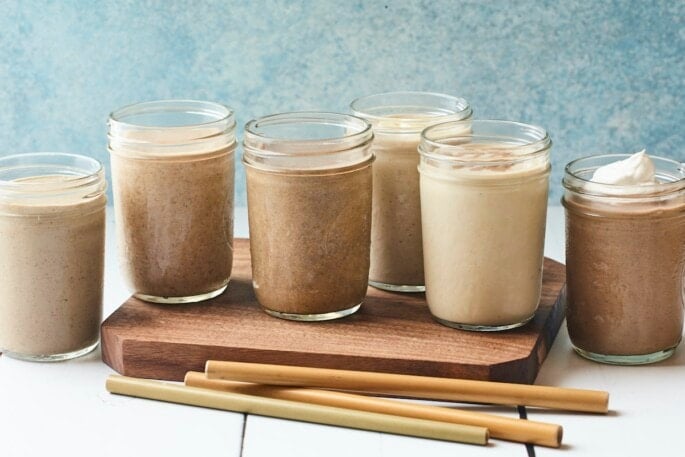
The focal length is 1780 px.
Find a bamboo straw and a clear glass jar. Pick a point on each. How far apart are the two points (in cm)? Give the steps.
Bamboo straw: pixel (412, 387), depth ≈ 88.0 cm
Clear glass jar: pixel (483, 222), depth ≈ 91.1 cm
Offset across the image ≈ 9.0 cm
Depth offset = 91.1 − 88.0 = 3.1 cm
Distance = √(offset across the image² + depth offset²) = √(9.0² + 3.1²) = 9.5 cm
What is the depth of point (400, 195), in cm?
97.5
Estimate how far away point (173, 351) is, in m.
0.920
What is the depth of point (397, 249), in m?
0.989
